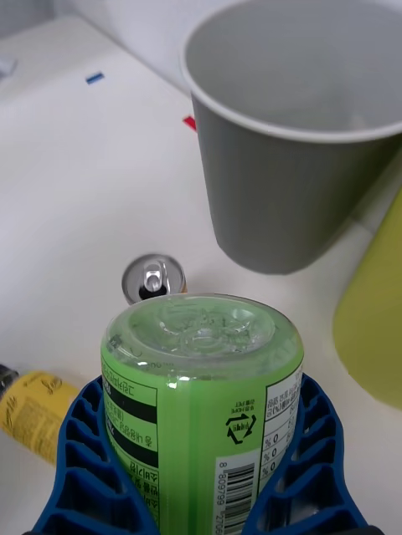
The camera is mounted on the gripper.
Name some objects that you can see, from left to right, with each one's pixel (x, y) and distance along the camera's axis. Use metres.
- yellow bottle: [34, 405], 0.288 m
- blue tape piece: [92, 79], 0.605 m
- red tape piece: [189, 120], 0.542 m
- gray trash bin: [297, 104], 0.369 m

